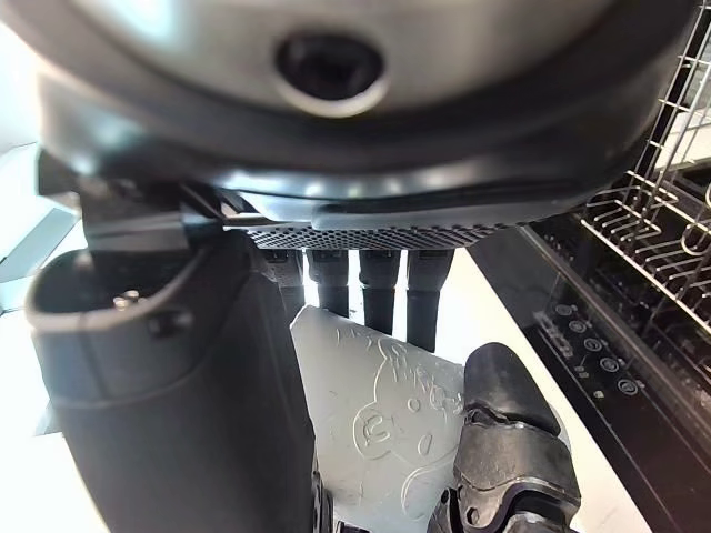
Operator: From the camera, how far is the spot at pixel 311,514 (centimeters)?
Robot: 8.0 centimetres
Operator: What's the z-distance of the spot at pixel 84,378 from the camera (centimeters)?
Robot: 4.8 centimetres
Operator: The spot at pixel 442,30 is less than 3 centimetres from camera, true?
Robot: no
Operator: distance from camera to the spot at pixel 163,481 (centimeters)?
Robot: 5.4 centimetres
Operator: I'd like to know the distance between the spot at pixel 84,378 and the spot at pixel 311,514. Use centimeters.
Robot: 6.0 centimetres
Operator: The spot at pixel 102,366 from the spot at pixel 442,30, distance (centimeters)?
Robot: 6.3 centimetres
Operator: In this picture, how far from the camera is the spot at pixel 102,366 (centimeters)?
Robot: 4.8 centimetres
